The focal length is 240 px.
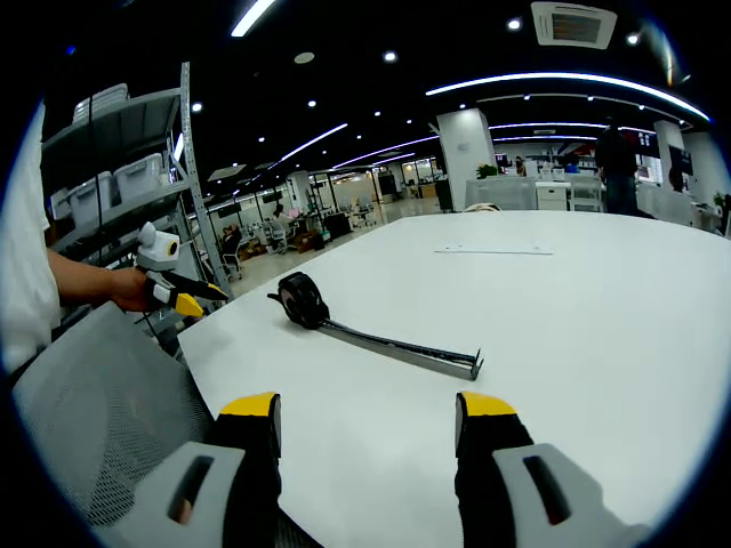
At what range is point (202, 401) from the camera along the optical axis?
0.925ft

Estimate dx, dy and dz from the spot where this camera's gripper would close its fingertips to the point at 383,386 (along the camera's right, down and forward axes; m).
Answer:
(0.011, 0.045, 0.106)

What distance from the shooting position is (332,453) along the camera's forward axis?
165 mm

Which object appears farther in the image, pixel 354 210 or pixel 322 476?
pixel 354 210

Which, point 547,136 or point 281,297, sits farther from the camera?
point 547,136

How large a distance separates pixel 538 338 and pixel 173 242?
556 millimetres

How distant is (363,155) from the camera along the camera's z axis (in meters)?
5.450

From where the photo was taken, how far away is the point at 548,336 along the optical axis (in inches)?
8.64

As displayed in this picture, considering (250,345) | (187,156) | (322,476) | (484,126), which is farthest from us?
(484,126)

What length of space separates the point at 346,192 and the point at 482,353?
576.0 centimetres

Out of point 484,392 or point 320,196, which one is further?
point 320,196

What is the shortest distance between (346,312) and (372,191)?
5.493 meters

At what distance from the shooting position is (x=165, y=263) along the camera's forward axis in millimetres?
303

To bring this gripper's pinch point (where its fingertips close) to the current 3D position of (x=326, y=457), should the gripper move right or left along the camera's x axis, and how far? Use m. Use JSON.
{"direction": "left", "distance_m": 0.040}

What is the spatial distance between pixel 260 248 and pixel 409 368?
5.857 meters

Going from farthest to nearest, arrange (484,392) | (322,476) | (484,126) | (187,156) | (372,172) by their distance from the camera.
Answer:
(372,172) → (484,126) → (187,156) → (484,392) → (322,476)

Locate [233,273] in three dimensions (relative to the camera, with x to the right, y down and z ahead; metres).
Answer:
(-2.554, -0.169, 4.063)

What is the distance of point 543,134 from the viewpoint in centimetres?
424.4

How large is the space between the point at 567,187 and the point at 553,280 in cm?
305.4

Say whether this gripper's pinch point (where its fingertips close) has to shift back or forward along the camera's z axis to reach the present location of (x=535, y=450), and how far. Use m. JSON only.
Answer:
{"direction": "back", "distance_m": 0.080}

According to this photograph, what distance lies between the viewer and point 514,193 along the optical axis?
1054 mm

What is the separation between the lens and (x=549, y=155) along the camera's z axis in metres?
4.389

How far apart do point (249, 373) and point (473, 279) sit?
39.6cm

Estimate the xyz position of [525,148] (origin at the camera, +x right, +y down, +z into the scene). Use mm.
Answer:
(4203, -3574, 4731)

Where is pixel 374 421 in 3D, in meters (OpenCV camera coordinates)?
(0.005, 0.125, 0.192)

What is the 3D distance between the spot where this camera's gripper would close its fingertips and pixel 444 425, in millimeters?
94

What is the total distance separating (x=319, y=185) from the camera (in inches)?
216.00
